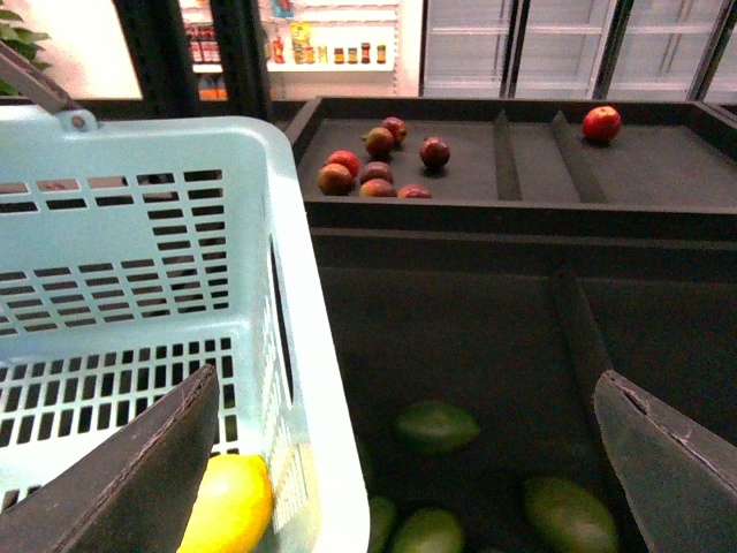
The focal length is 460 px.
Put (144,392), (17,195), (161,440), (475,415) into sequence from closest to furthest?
1. (161,440)
2. (17,195)
3. (144,392)
4. (475,415)

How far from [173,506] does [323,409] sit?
0.104 meters

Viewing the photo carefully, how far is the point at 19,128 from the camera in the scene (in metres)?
0.267

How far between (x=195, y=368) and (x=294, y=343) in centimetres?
22.0

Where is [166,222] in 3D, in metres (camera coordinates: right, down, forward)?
(-0.145, -0.042, 0.328)

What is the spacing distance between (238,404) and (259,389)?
0.025m

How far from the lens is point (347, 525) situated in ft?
0.506

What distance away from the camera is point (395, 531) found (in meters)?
0.386

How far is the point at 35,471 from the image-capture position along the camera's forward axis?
1.061ft

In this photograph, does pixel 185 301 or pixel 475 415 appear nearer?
pixel 185 301

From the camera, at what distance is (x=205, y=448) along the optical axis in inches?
3.66

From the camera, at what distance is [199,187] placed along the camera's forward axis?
313 mm

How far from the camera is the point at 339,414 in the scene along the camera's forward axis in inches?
7.27

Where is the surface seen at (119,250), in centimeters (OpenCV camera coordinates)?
(-18.5, -2.3, 33.8)

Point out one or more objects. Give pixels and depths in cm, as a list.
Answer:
- basket [174, 186]: 31.2 cm

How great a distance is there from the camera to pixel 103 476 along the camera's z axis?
0.222 ft

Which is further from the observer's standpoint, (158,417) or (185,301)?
(185,301)

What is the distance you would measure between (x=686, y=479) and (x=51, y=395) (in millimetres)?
428
